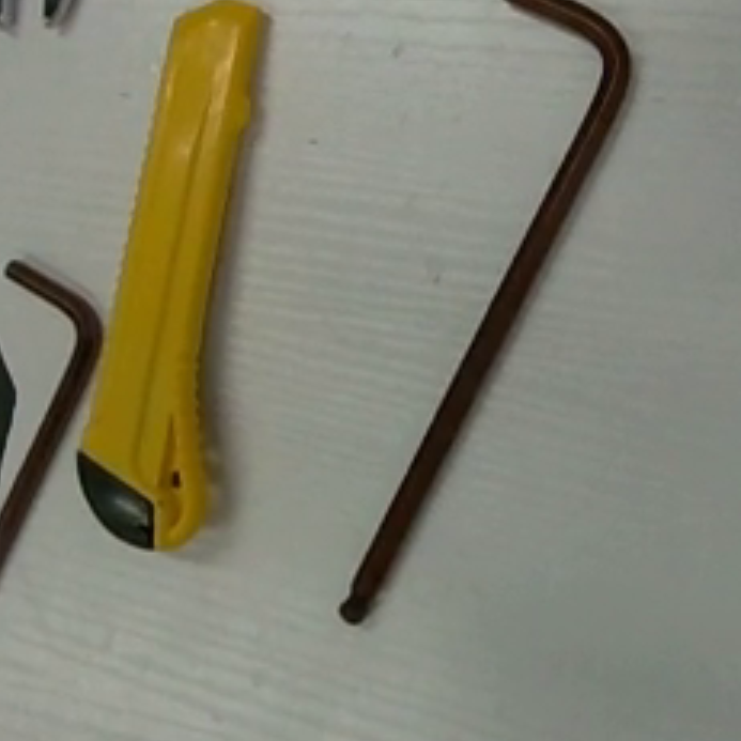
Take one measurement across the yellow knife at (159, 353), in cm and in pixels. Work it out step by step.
True span ≈ 12.3 cm
Endpoints: (137, 544), (201, 9)
Span in the image = √((201 − 137)² + (544 − 9)²) = 539 px
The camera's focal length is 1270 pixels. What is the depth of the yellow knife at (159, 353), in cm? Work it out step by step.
Depth = focal length × true span / span in the image = 1270 × 12.3 / 539 = 29.0 cm
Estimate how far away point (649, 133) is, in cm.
26.7
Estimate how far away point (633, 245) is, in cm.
26.7
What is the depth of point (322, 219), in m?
0.29
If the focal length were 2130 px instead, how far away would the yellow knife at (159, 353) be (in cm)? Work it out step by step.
Depth = focal length × true span / span in the image = 2130 × 12.3 / 539 = 48.6 cm
